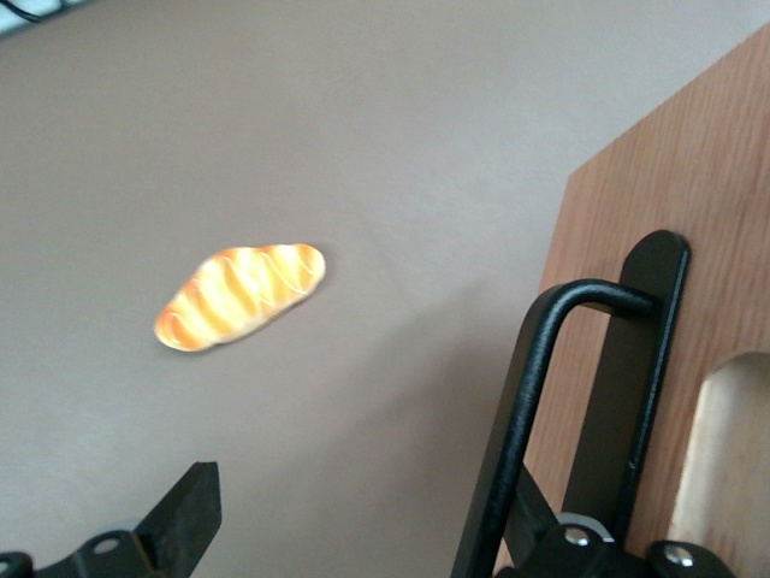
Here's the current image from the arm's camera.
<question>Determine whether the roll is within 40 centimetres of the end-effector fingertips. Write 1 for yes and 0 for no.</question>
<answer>1</answer>
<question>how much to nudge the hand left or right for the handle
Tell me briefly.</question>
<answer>Estimate: 4.7 centimetres to the right.</answer>
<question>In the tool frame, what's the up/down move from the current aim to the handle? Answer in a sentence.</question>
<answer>Nudge it 3.2 centimetres up.</answer>
